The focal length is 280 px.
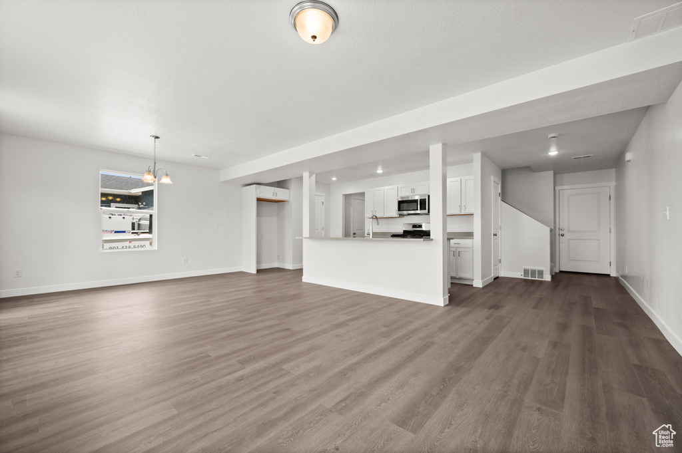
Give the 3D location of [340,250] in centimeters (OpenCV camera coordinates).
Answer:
(-2, 48, 563)

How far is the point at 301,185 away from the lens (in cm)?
853

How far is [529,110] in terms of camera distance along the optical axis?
10.0ft

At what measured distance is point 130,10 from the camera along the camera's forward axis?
2.09m

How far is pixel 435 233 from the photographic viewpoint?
14.0 ft

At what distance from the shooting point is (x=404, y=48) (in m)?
2.51

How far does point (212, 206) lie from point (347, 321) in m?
5.48

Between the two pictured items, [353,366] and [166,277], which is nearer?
[353,366]

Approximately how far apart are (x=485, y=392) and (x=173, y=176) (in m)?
7.21

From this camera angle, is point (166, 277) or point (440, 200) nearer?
point (440, 200)

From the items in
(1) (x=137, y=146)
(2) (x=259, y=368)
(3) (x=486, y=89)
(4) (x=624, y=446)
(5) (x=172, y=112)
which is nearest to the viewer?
(4) (x=624, y=446)

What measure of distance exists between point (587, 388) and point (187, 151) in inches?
262

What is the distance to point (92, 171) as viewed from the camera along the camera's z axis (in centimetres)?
557

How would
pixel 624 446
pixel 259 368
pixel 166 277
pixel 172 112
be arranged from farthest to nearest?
pixel 166 277 > pixel 172 112 > pixel 259 368 > pixel 624 446

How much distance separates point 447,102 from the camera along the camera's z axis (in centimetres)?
342

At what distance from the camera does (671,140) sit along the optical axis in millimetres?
2725

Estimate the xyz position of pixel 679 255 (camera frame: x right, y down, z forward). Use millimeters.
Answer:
(3037, 257, 2529)

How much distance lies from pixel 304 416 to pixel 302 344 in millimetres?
1058

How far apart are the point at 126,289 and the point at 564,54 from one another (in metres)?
7.29

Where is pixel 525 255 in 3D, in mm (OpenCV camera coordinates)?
(4241, 657, 6473)

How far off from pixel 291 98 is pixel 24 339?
384cm

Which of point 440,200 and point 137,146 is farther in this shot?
point 137,146

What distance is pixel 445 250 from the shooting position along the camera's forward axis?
170 inches
